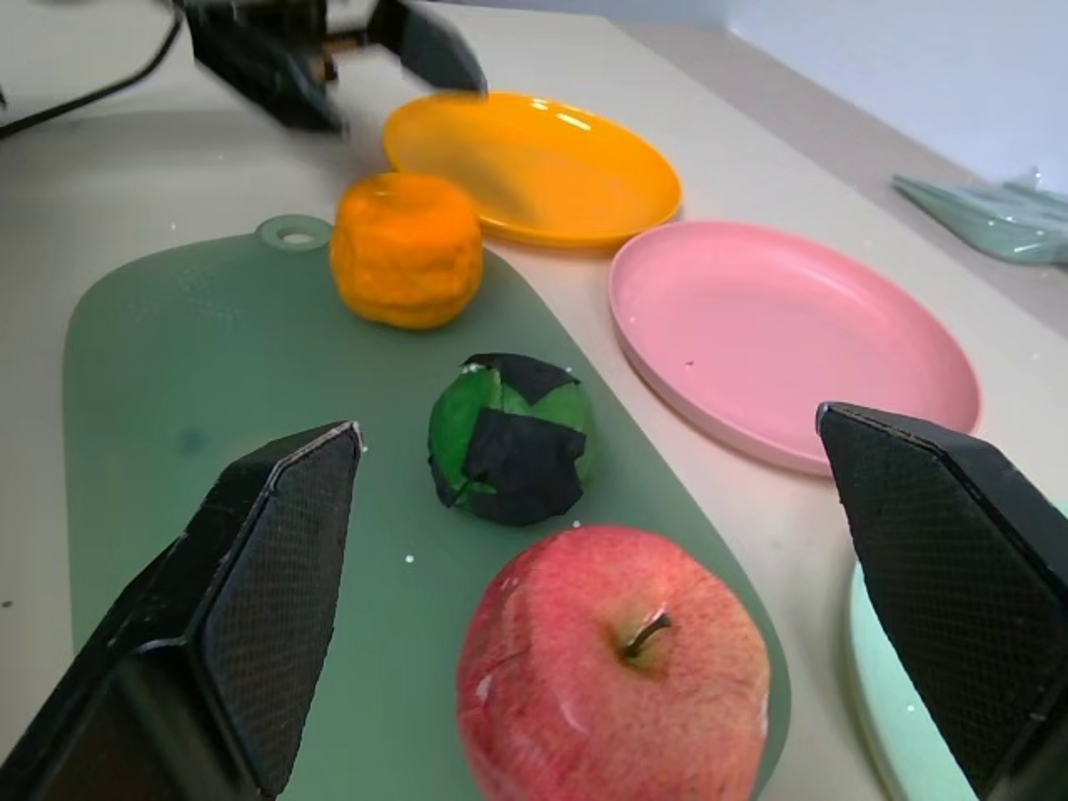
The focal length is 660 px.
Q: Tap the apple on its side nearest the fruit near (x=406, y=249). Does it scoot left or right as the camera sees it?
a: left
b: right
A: b
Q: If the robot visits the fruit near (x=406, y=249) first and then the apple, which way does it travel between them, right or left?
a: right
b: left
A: a
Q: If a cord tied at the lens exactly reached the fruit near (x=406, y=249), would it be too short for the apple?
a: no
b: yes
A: a
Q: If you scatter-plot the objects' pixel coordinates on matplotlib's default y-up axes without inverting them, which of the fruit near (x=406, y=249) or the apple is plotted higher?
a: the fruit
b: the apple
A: b
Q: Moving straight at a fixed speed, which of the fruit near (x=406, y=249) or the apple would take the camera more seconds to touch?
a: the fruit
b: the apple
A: a
